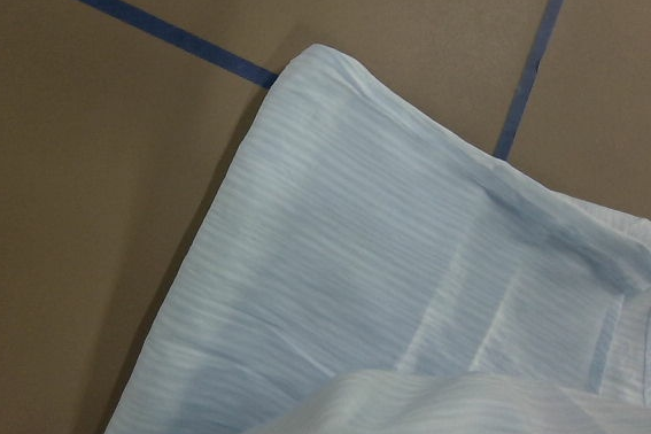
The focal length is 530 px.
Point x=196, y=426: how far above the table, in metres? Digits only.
0.000
